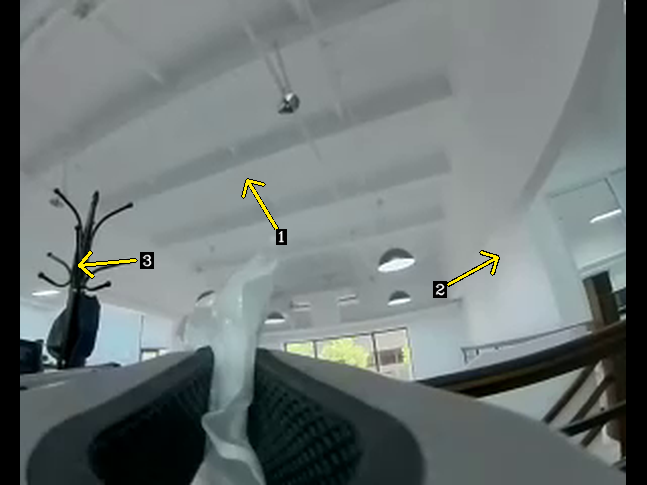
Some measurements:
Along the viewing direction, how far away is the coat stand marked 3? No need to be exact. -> It's 3 feet away.
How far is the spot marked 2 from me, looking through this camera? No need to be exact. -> The spot marked 2 sits about 16 feet away.
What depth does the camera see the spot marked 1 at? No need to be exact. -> That's 16 feet.
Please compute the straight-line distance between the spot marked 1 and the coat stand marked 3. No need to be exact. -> They're about 13 feet apart.
